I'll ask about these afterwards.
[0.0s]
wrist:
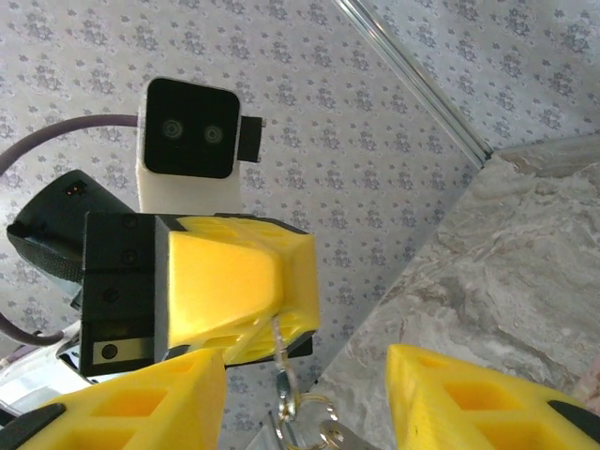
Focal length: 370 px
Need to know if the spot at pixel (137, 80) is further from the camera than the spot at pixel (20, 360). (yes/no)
yes
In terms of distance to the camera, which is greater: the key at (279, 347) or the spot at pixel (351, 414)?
the spot at pixel (351, 414)
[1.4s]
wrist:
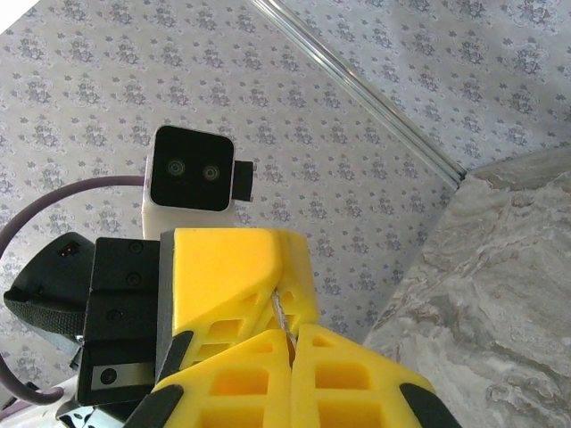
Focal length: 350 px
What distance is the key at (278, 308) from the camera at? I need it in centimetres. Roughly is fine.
10 centimetres
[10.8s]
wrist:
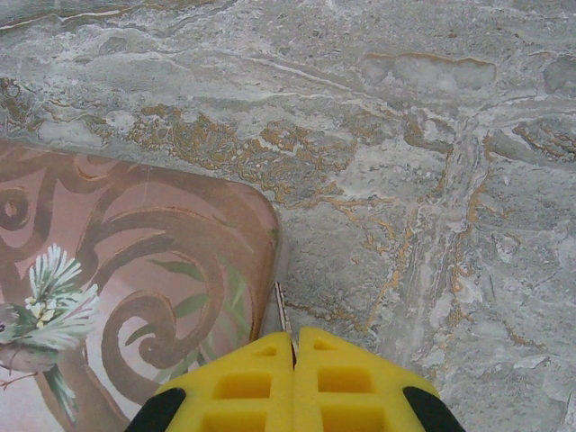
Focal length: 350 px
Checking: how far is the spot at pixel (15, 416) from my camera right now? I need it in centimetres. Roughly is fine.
10 centimetres
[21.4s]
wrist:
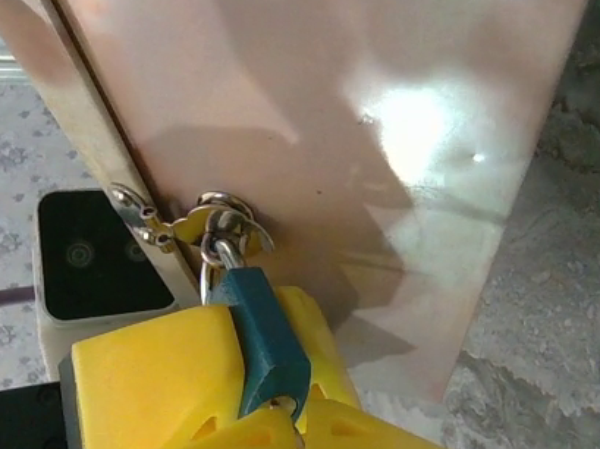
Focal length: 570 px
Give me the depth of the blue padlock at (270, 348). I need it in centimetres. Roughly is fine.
10 centimetres
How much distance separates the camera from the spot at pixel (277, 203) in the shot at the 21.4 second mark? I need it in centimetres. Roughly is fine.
12 centimetres
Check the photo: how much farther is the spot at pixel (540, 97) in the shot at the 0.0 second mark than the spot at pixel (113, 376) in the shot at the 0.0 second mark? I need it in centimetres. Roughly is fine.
49 centimetres
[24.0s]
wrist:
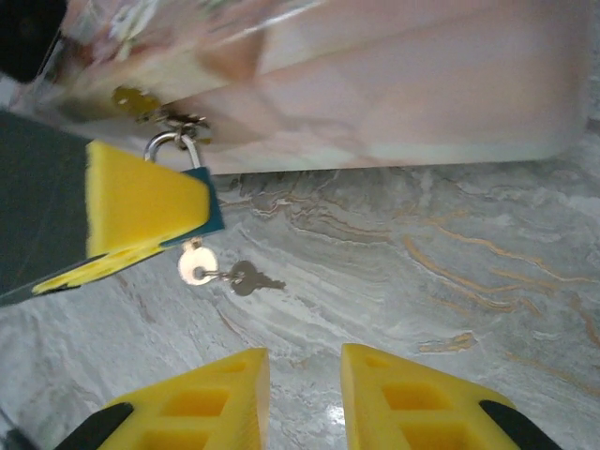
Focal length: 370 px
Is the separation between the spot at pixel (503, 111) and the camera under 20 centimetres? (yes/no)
yes
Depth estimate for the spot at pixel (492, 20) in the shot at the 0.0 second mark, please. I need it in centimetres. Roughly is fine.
60 centimetres
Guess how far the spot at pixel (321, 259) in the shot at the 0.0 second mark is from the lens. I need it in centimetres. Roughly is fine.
80 centimetres
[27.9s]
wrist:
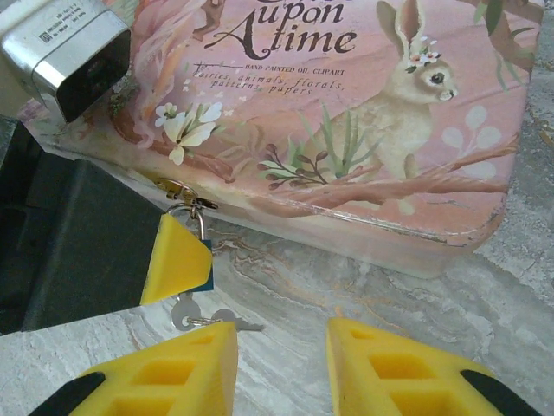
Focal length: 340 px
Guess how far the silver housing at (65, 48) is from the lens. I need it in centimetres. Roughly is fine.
12 centimetres
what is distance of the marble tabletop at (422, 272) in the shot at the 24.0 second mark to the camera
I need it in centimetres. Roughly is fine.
16 centimetres
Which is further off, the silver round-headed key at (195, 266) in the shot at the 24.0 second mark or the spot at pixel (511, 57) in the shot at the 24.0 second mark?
the silver round-headed key at (195, 266) in the shot at the 24.0 second mark
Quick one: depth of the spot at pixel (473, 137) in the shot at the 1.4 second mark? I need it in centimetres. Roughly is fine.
76 centimetres
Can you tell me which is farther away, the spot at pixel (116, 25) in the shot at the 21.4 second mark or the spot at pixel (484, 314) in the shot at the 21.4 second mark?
the spot at pixel (484, 314) in the shot at the 21.4 second mark
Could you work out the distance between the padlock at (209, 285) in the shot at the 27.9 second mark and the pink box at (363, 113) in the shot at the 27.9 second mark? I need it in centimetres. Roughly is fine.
10 centimetres
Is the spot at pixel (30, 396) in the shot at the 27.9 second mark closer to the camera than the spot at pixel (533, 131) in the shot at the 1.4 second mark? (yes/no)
yes
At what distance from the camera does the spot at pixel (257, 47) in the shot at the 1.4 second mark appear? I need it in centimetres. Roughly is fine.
79 centimetres
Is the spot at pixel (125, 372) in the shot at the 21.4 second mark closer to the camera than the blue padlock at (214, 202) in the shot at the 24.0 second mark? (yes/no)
yes
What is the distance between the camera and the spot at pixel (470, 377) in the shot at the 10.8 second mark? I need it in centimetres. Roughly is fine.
16 centimetres
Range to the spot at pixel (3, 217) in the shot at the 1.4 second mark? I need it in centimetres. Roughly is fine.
64 centimetres
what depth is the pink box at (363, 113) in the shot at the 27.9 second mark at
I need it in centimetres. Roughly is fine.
12 centimetres
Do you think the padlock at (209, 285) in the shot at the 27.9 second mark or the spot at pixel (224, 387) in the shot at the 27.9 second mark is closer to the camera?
the spot at pixel (224, 387) in the shot at the 27.9 second mark
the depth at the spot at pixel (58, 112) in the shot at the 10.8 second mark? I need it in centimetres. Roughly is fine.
20 centimetres
